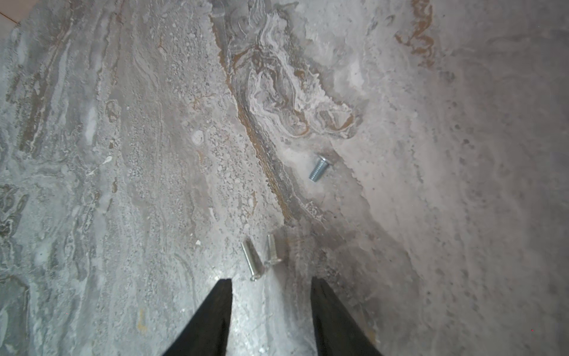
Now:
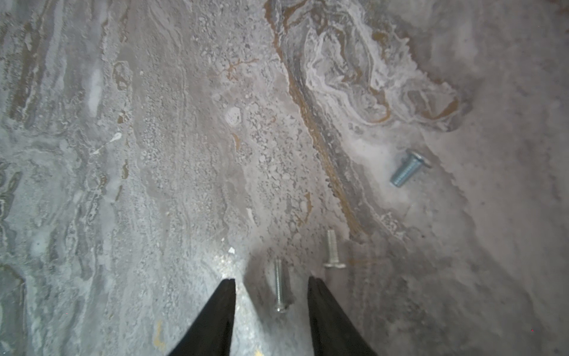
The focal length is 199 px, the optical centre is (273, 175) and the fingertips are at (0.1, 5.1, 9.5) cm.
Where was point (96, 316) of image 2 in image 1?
[90, 310]
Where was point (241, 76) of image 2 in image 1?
[203, 106]
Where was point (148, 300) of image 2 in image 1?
[132, 291]
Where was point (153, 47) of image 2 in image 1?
[137, 87]
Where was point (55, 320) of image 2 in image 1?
[55, 319]
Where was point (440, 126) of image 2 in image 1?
[342, 135]
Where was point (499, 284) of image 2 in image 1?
[387, 247]
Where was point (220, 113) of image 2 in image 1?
[188, 136]
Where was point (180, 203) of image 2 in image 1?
[158, 209]
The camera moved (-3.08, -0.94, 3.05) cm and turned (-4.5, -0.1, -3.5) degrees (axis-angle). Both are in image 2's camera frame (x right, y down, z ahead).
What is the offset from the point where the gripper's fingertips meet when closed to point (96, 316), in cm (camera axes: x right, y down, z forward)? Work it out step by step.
In image 1: (90, 310)
Lens distortion: small
Without the rotation = (90, 310) rotated by (4.5, 0.1, 3.5) degrees = (92, 277)
Shift in y = 277 - 316 = -39 px
Pixels from centre = 277 - 175 = 102 px
Depth = (focal length * move down - pixels from centre * move ahead) / shift = (199 * (-0.94) - 102 * 3.05) / (-39) = (-187.06 - 311.1) / (-39) = -498.16 / (-39) = 12.8 cm
Right of the camera ~ -11.3 cm
Down from the camera ~ 8.5 cm
Offset = (right, down, depth) - fingertips = (-11.3, 8.5, 12.8) - (0.1, 5.1, 9.5) = (-11.4, 3.4, 3.3) cm
Between the fingers? no
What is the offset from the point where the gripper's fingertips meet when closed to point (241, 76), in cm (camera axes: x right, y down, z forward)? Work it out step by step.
In image 1: (203, 106)
Lens distortion: small
Without the rotation = (203, 106) rotated by (4.5, 0.1, 3.5) degrees = (206, 84)
Shift in x = 206 - 241 = -35 px
Pixels from centre = 206 - 273 = -67 px
Depth = (focal length * move right - pixels from centre * move ahead) / shift = (199 * (-3.08) - (-67) * 3.05) / (-35) = (-612.92 - (-204.35)) / (-35) = -408.57 / (-35) = 11.7 cm
Right of the camera ~ -1.9 cm
Down from the camera ~ -5.4 cm
Offset = (right, down, depth) - fingertips = (-1.9, -5.4, 11.7) - (0.1, 5.1, 9.5) = (-2.0, -10.5, 2.2) cm
Between the fingers? no
